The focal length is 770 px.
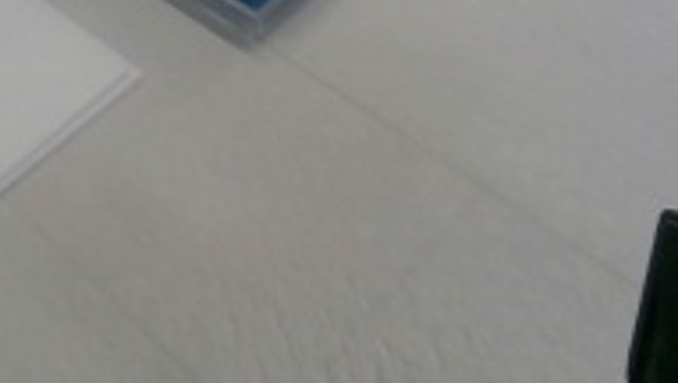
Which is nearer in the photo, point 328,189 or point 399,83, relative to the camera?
point 328,189

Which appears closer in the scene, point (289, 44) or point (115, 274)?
point (115, 274)

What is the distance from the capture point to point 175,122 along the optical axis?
0.226 metres

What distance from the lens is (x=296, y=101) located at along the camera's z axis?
233 millimetres

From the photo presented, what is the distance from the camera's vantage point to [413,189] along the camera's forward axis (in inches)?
8.68

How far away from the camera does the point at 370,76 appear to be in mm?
240

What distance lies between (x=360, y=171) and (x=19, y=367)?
0.106 m

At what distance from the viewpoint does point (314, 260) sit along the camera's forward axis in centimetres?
20.6

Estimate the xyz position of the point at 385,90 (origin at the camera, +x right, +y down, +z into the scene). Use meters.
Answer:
(0.013, -0.030, 0.237)

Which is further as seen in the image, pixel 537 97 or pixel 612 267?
pixel 537 97

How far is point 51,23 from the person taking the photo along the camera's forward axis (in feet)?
0.793

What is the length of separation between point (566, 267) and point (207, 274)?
0.091m

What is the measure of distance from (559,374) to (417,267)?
0.041 meters

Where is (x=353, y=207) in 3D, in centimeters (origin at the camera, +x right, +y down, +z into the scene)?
(0.3, 0.4, 21.5)

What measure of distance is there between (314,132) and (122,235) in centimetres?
6.3

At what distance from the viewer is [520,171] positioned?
226mm

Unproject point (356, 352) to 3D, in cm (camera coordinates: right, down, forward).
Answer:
(0.4, 4.0, 19.4)

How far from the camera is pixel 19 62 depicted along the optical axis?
0.232 m

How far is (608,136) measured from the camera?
235 mm

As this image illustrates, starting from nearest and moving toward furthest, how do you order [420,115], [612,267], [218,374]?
[218,374], [612,267], [420,115]

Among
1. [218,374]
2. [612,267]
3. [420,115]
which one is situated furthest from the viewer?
[420,115]

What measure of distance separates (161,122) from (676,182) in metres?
0.142

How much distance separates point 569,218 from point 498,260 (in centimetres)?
2.4
